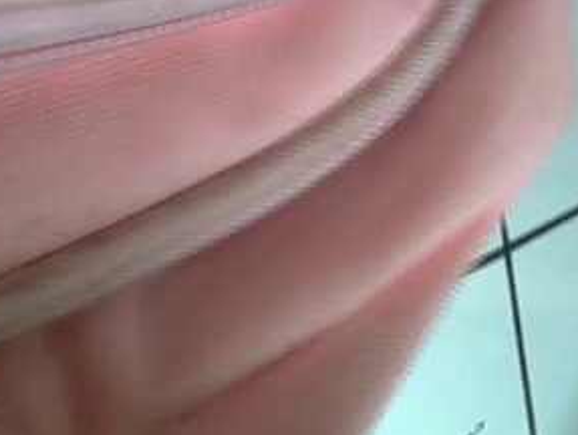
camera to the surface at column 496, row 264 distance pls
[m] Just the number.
0.299
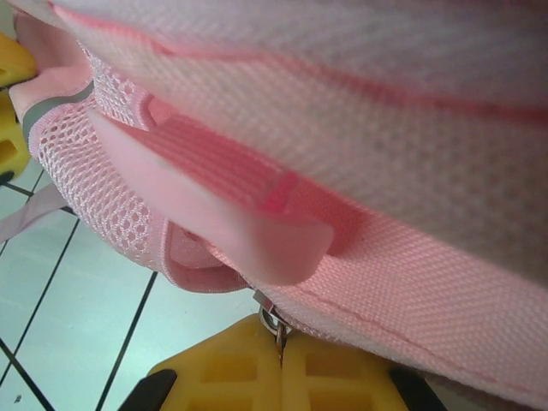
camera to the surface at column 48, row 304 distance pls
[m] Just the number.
0.216
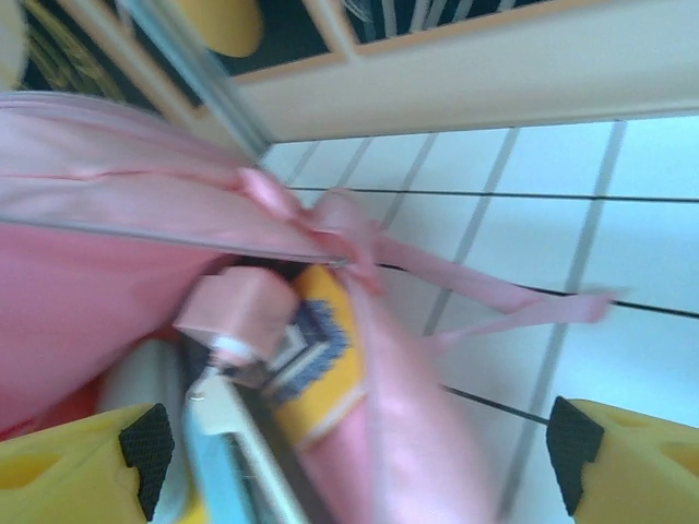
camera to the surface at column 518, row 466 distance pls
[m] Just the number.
0.282
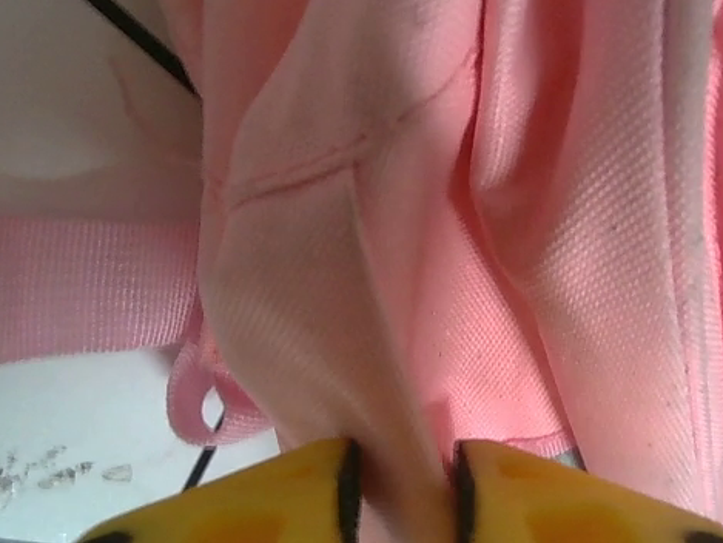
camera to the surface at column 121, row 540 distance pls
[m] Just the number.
0.066
